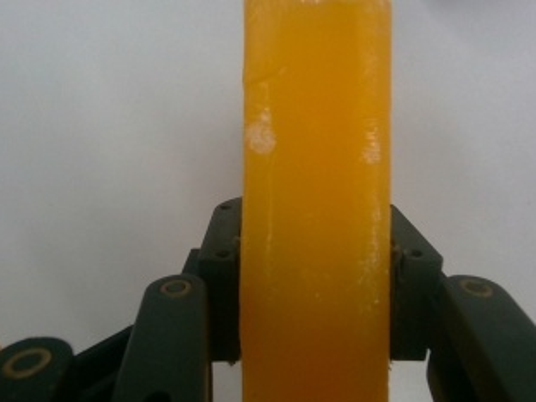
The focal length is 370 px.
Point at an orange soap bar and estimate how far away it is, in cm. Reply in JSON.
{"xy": [315, 224], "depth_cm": 7.4}
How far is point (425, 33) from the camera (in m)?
0.18
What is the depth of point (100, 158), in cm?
16.7
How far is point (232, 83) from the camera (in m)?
0.17
